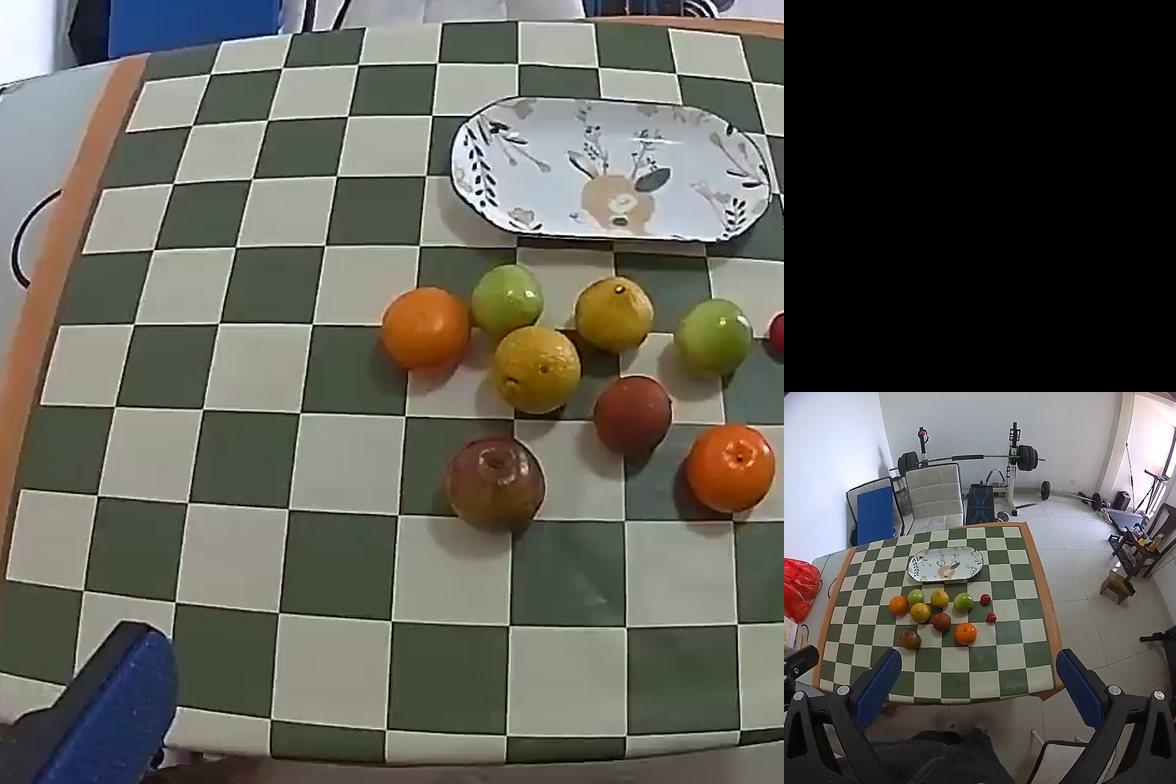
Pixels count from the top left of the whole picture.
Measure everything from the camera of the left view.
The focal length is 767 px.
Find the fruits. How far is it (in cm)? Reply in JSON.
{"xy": [537, 368], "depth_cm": 51.1}
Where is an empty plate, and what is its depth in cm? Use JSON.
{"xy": [612, 170], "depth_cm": 63.6}
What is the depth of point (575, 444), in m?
0.546
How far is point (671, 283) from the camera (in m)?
0.600
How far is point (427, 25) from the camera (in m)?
0.724
